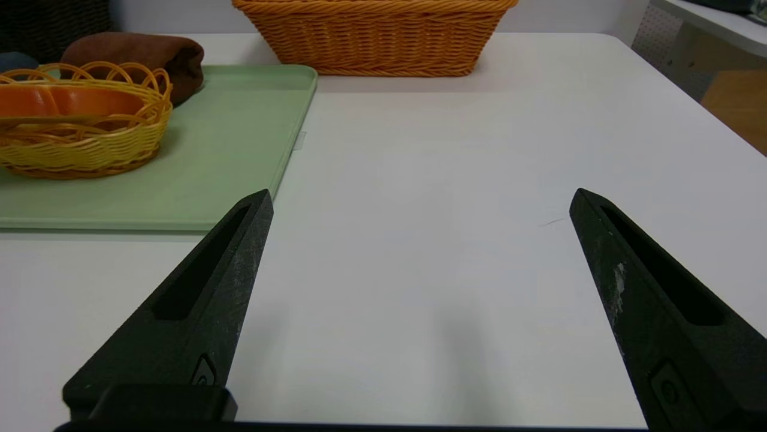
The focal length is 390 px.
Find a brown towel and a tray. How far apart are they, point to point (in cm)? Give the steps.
Brown towel: pixel (131, 54), depth ≈ 36.0 cm
Tray: pixel (228, 149), depth ≈ 33.2 cm
Gap across the image ≈ 13.9 cm
Depth gap = 36.0 - 33.2 = 2.8 cm
Distance = √(gap across the image² + depth gap²) = √(13.9² + 2.8²) = 14.2 cm
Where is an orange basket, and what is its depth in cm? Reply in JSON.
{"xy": [374, 36], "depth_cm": 40.4}
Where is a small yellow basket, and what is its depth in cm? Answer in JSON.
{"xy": [77, 144], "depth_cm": 26.9}
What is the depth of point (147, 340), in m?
0.067
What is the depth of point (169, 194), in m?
0.288
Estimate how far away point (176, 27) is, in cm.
57.6
